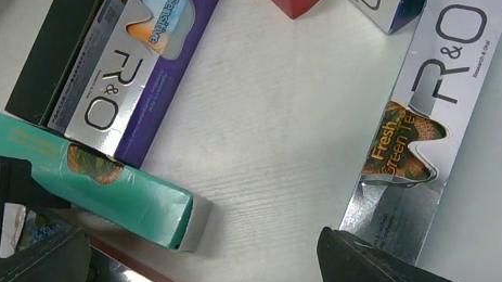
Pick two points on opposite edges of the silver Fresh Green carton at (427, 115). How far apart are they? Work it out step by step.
Actual size ~ 4.5 cm
Edges: (388, 100), (465, 130)
Size in pixels = sqrt((465 - 388)**2 + (130 - 100)**2) = 83 px
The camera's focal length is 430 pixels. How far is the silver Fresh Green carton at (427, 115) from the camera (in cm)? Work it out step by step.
Depth = focal length * actual size / size in pixels = 430 * 4.5 / 83 = 23.3 cm
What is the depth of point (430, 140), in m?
0.244
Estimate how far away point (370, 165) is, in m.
0.253
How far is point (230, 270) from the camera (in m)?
0.304
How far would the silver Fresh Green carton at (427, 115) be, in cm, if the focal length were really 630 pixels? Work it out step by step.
Depth = focal length * actual size / size in pixels = 630 * 4.5 / 83 = 34.2 cm
